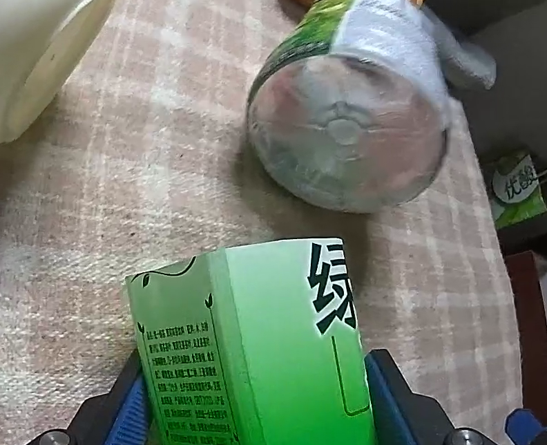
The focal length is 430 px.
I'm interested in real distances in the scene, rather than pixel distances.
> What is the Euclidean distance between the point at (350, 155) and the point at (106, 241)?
It's about 9.6 centimetres.
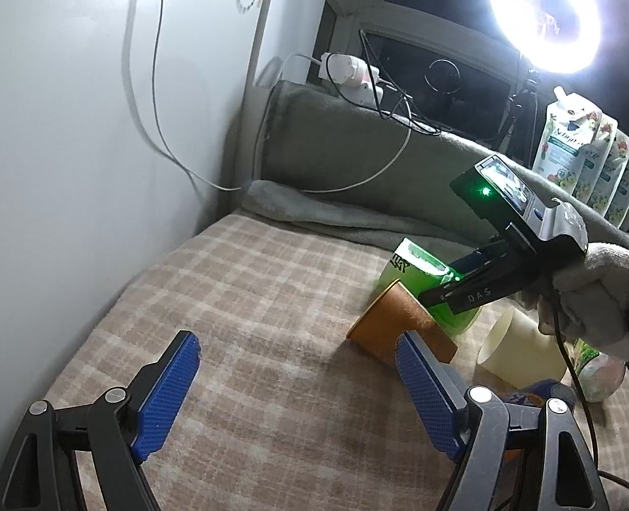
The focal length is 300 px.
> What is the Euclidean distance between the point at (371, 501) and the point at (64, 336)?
It's about 31.2 centimetres.
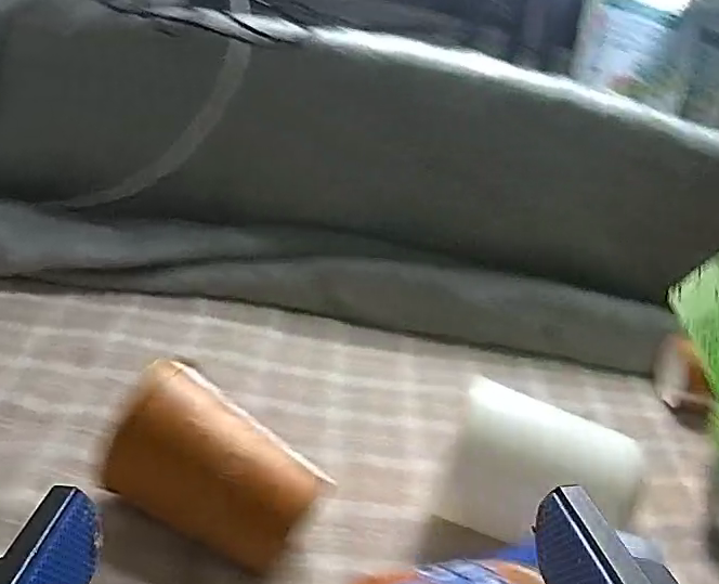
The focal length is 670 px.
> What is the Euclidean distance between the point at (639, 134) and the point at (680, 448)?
It's about 23.4 centimetres.
